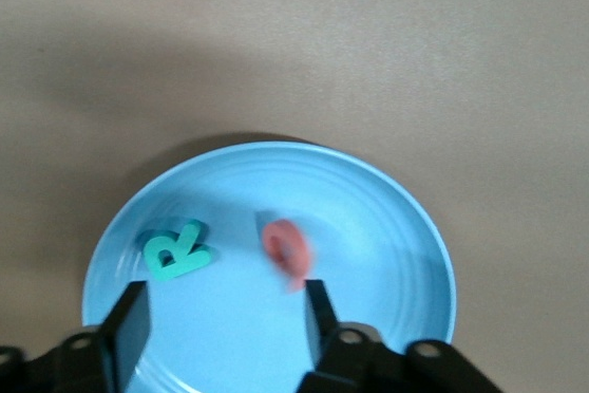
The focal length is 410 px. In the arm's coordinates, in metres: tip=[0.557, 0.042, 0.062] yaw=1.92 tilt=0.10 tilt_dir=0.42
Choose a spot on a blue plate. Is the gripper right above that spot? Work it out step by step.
Blue plate: at (228, 338)
Going straight down, the gripper lands at: (231, 234)
Offset right in the image ≈ -0.004 m
Offset up in the image ≈ -0.066 m
Image right, in the arm's axes = (cos(yaw), sin(yaw)) = (cos(1.92), sin(1.92)) = (-0.342, 0.940)
Image up, in the arm's axes = (-sin(yaw), cos(yaw)) = (-0.940, -0.342)
Move = offset right * image right + offset up * image up = -0.004 * (-0.342, 0.940) + (-0.066) * (-0.940, -0.342) = (0.063, 0.019) m
New position = tip + move = (0.557, 0.042) + (0.063, 0.019) = (0.620, 0.061) m
Distance to move = sqrt(0.063^2 + 0.019^2) = 0.066 m
Lined up (within 0.02 m)? 0.066 >= 0.02, so no
